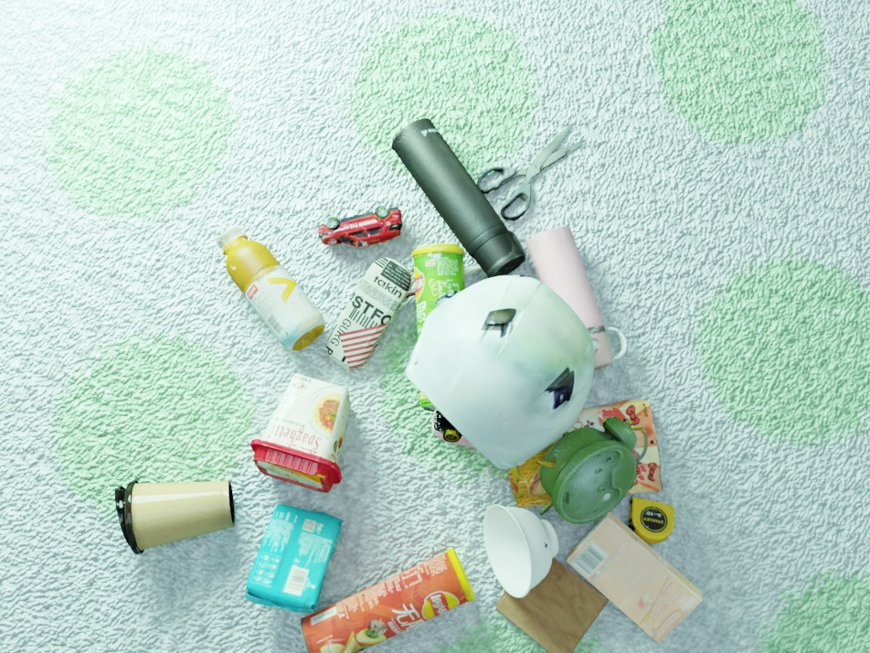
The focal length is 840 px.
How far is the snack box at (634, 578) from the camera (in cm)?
108.3
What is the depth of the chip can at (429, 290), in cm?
112.5
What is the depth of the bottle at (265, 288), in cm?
114.6
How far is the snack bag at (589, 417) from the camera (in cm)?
111.6
